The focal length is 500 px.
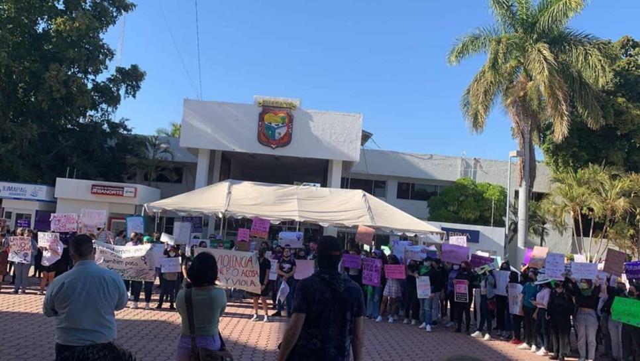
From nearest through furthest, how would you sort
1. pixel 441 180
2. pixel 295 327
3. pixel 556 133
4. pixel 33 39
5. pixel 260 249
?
pixel 295 327 → pixel 260 249 → pixel 556 133 → pixel 33 39 → pixel 441 180

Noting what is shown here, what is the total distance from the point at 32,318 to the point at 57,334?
7.50 m

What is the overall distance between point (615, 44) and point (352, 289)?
35556 millimetres

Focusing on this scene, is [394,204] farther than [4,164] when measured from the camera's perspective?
Yes

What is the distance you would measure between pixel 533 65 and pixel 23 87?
28384 mm

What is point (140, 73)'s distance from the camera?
33312mm

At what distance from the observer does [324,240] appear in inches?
146

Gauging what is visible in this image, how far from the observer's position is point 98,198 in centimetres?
2559

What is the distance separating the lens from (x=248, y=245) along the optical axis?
14195mm

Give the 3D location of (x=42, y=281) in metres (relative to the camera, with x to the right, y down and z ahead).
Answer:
(-7.40, 2.70, 13.22)

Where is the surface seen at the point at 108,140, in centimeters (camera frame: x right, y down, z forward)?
(-1456, -276, 3406)

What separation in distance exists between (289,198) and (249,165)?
55.9ft

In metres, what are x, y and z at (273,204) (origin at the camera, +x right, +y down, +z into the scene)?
(-1.52, 0.78, 16.33)

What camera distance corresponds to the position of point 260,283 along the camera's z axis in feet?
39.4

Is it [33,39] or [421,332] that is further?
[33,39]

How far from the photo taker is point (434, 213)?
3259 cm

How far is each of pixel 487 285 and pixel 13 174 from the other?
1085 inches

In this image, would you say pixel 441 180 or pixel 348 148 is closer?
pixel 348 148

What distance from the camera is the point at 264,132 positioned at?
2489 cm

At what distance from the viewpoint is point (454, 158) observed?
3528 centimetres

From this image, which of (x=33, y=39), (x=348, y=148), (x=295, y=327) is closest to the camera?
(x=295, y=327)

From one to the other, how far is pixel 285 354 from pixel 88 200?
25027 millimetres

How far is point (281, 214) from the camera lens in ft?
50.8
